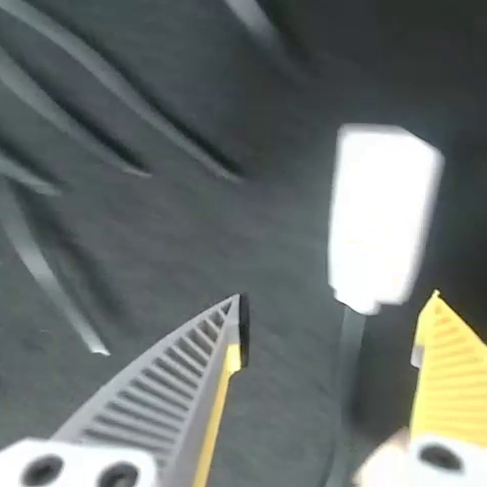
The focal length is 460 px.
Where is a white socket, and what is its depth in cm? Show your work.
Location: (380, 213)
Endpoints: (373, 313), (392, 125)
Span in the image = sqrt((392 - 373)^2 + (313 - 125)^2) = 189 px
True span ≈ 6.9 cm
Depth = focal length * true span / span in the image = 460 * 6.9 / 189 = 16.8 cm
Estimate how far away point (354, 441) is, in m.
0.193
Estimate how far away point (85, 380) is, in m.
0.196
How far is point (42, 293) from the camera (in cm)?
18.5
